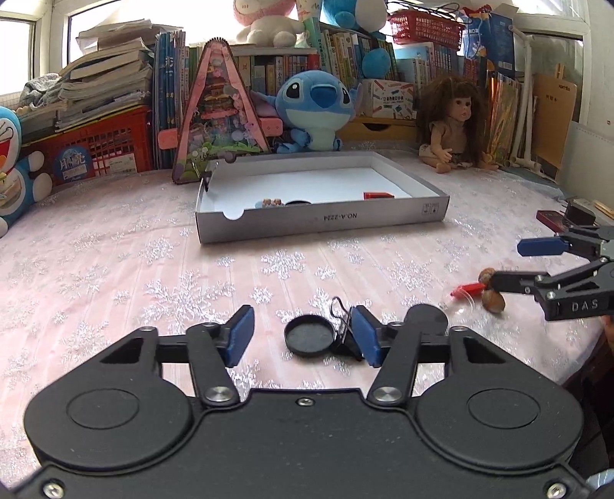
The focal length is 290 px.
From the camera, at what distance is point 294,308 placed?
21.1 cm

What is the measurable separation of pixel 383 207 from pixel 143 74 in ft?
1.592

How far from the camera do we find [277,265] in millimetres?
256

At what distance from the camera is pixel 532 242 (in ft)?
0.728

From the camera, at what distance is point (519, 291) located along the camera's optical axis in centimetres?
17.5

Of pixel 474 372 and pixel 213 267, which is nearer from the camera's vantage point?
pixel 474 372

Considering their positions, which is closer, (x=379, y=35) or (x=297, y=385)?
(x=297, y=385)

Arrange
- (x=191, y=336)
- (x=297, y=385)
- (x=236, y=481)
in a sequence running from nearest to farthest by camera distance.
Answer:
(x=236, y=481) < (x=191, y=336) < (x=297, y=385)

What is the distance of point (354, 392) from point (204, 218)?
23.8 cm

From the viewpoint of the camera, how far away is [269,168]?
0.480m

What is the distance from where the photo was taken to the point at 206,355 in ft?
0.250

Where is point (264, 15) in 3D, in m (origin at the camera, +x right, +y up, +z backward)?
(-0.095, 0.537, -0.518)

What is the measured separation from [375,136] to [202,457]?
680 mm

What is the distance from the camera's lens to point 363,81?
61.0 centimetres

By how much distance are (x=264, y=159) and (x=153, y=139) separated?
249 mm

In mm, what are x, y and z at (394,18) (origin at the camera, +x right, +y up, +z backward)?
(252, 630, -597)

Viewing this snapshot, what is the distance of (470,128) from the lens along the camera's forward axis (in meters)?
0.561

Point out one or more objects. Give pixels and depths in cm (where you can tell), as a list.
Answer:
- shallow white cardboard tray [322,223]: 29.9 cm
- black binder clip [345,334]
- flat black round cap [309,335]: 18.2 cm
